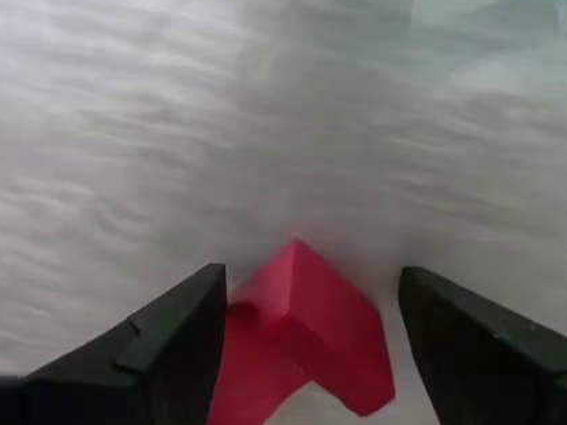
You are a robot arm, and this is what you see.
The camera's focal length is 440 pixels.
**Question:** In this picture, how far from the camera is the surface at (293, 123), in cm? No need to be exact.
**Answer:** 10 cm

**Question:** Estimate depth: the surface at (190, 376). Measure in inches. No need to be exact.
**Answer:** 3 in

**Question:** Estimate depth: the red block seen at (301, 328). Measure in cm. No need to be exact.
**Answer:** 9 cm

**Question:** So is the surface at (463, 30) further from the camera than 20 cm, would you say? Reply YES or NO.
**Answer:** NO

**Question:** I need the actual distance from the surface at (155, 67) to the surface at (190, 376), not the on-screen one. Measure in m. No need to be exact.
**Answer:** 0.07 m

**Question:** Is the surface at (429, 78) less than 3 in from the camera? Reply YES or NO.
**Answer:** NO

